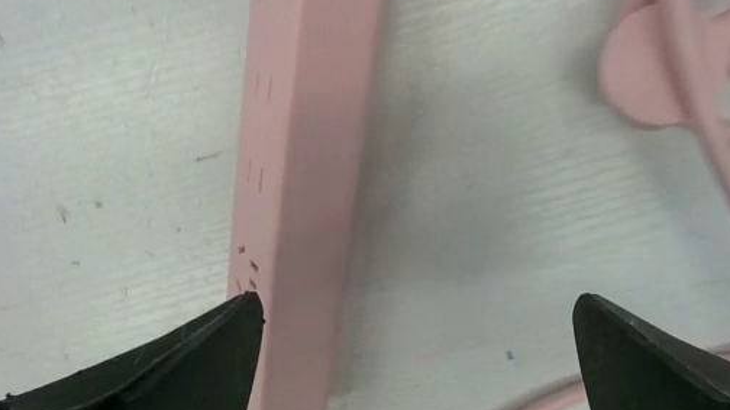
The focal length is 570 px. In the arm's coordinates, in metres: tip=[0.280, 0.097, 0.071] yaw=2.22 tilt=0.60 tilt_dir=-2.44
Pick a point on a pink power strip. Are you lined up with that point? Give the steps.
Pink power strip: pixel (303, 206)
Going straight down, the gripper lands at: (426, 239)
Error right in the picture: about -0.040 m
Error up in the picture: about 0.018 m
Picture right, in the arm's axes = (cos(yaw), sin(yaw)) = (cos(2.22), sin(2.22)) = (-0.605, 0.797)
Picture up, in the arm's axes = (-sin(yaw), cos(yaw)) = (-0.797, -0.605)
Move = error right * picture right + error up * picture up = -0.040 * (-0.605, 0.797) + 0.018 * (-0.797, -0.605) = (0.010, -0.043) m
Goal = tip + move = (0.280, 0.097) + (0.010, -0.043) = (0.290, 0.054) m
Distance to move = sqrt(0.010^2 + (-0.043)^2) = 0.044 m
Lined up (within 0.02 m)? 0.044 >= 0.02, so no
